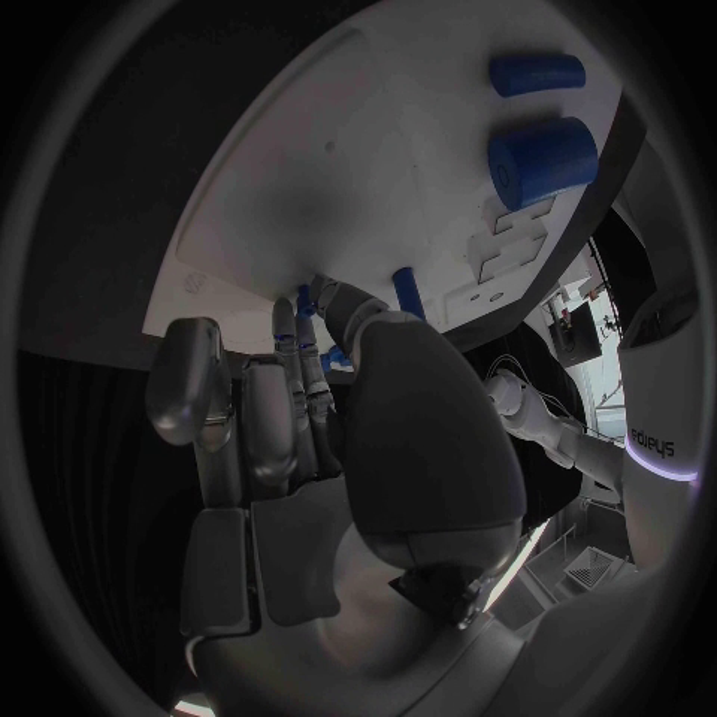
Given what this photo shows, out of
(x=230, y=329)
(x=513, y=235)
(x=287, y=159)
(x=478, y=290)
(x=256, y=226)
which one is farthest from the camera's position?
(x=478, y=290)

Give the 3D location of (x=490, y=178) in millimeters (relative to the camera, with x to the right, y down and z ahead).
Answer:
(86, -90, 89)

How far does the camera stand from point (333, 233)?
9.5 cm

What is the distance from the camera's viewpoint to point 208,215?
2.53 inches

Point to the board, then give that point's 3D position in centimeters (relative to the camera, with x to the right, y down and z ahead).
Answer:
[345,166], at (-0.3, -6.1, 6.6)

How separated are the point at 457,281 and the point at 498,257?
0.065 m

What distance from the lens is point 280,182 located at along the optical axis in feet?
0.213

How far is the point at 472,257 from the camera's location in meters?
0.150

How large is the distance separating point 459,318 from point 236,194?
33.5cm

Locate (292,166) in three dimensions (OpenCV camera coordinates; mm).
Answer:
(-23, -57, 60)

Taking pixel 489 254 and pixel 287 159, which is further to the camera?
pixel 489 254

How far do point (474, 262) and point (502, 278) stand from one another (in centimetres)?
8.9

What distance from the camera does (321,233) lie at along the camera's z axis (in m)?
0.094

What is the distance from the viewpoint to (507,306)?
0.334 m

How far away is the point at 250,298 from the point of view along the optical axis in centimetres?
14.1

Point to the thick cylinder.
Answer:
(541, 157)

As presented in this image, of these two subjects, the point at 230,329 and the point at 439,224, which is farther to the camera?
the point at 230,329

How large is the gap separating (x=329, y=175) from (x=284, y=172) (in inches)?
0.70

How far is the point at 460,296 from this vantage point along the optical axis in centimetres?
21.8
